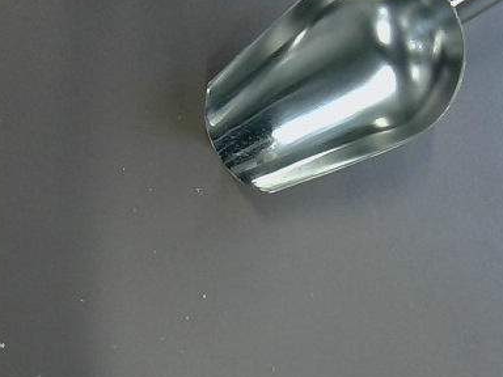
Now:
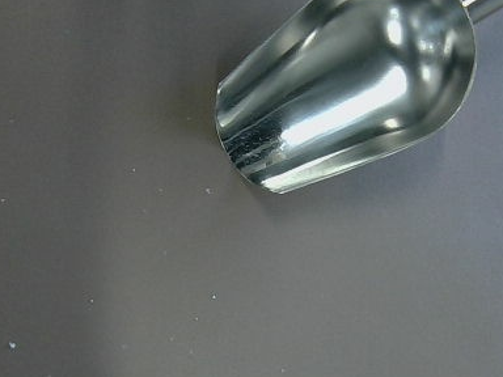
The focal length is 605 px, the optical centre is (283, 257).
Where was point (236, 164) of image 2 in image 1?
[226, 163]
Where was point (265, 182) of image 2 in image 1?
[255, 181]
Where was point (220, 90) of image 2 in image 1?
[210, 90]
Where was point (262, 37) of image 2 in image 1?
[252, 36]
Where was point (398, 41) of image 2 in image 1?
[388, 40]
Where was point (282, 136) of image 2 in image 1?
[272, 135]
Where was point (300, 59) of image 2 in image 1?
[290, 58]
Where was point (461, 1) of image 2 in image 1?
[450, 1]
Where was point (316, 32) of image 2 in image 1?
[305, 31]
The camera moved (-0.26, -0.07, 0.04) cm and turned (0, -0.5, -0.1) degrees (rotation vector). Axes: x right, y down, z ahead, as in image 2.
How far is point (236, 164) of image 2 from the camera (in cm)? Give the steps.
In image 1: (226, 163)
Lens distortion: small
With the camera's turn undone = (226, 163) rotated by (0, 0.5, 0.1) degrees = (231, 163)
Parallax in x = 231 − 236 = -5 px, too small to triangulate
Depth by eye ≈ 35.0 cm
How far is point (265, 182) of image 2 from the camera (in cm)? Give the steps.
In image 1: (255, 181)
Lens distortion: small
With the camera's turn undone = (255, 181) rotated by (0, 0.5, 0.1) degrees = (260, 181)
Parallax in x = 260 − 265 = -5 px, too small to triangulate
Depth by eye ≈ 35.0 cm
